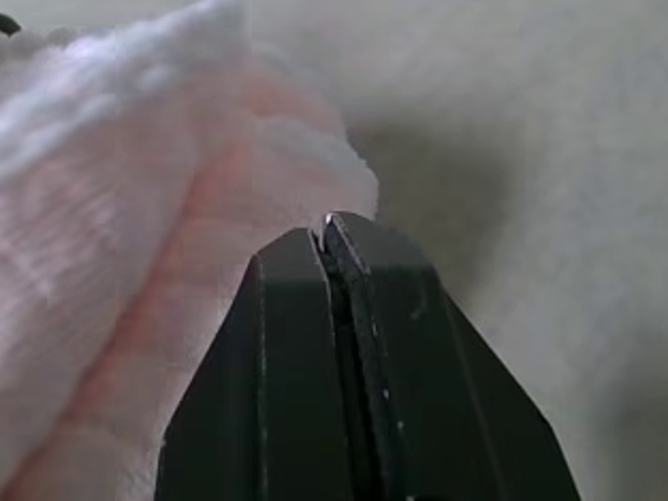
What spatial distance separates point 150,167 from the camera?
106 millimetres

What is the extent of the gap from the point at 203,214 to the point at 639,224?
7.7 centimetres

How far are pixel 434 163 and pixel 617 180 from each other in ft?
0.12

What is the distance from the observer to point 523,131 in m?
0.17

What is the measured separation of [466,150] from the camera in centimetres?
17.7

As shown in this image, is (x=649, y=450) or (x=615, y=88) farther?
(x=615, y=88)

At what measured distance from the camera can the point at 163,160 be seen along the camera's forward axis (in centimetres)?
10.8

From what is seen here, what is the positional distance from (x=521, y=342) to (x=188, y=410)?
0.09 m

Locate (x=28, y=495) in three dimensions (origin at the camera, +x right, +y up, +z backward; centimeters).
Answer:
(-3.6, -2.9, -9.8)

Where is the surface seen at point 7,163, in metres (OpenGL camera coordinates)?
(-0.037, 0.010, -0.093)

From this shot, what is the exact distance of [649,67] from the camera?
0.18 meters

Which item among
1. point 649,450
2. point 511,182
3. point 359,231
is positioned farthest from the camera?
point 511,182

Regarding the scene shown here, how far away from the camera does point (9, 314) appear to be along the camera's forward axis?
92 mm

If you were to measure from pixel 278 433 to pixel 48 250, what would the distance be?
43 millimetres

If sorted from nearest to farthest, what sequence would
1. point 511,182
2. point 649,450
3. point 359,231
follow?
1. point 359,231
2. point 649,450
3. point 511,182

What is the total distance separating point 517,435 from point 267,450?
20mm

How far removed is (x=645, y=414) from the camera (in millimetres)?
133

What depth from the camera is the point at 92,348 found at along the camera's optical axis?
0.323ft

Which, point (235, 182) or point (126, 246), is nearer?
point (126, 246)

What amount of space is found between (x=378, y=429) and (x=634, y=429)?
7.9cm

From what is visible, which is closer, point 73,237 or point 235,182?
point 73,237

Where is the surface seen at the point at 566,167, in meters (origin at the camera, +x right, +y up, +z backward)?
(0.044, 0.016, -0.165)

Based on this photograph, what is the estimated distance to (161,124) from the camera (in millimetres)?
107
